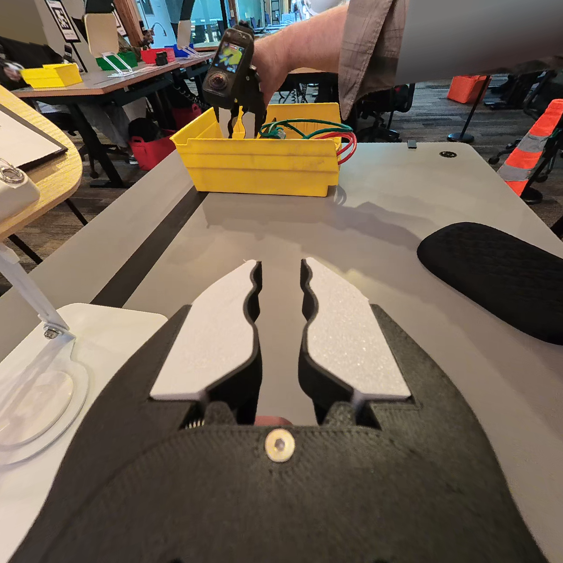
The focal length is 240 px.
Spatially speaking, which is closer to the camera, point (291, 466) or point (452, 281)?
point (291, 466)

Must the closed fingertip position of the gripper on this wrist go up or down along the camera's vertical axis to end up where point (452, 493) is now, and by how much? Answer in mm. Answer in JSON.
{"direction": "down", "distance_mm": 49}

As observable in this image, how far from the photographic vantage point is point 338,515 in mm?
40

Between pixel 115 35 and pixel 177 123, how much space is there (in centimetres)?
104.1

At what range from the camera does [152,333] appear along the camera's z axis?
0.266 meters

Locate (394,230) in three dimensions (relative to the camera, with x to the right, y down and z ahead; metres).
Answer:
(0.176, -0.080, 0.368)

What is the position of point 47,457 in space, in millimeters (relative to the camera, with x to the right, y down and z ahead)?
(-191, 144, 193)

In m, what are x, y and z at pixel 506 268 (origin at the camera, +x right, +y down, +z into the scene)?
(0.266, -0.016, 0.278)

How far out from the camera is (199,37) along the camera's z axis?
4.439 m

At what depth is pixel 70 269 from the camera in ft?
1.159

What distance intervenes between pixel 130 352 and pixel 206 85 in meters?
0.366

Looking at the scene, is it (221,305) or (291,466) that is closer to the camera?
(291,466)

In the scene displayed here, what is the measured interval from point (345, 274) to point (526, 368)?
19.4 centimetres

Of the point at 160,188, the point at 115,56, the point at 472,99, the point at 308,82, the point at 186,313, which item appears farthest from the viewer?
the point at 472,99

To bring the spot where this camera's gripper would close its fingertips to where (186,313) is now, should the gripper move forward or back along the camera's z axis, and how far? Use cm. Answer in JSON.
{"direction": "back", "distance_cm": 5.4}

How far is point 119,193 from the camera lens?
2106 mm

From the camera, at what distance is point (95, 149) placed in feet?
6.350

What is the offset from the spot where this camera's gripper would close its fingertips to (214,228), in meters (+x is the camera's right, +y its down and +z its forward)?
(-0.114, -0.079, 0.257)

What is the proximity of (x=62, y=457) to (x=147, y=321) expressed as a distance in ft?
0.428

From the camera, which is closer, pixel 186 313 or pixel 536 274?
pixel 186 313

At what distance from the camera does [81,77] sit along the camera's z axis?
1776 mm

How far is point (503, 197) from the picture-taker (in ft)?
1.345

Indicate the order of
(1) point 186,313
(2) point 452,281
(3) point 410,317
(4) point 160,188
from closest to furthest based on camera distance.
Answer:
(1) point 186,313 → (3) point 410,317 → (2) point 452,281 → (4) point 160,188

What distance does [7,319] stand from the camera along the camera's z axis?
0.970ft

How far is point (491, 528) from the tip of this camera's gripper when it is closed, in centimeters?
12.0

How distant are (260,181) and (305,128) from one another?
20.7cm

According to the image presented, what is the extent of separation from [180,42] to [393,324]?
3.867 m
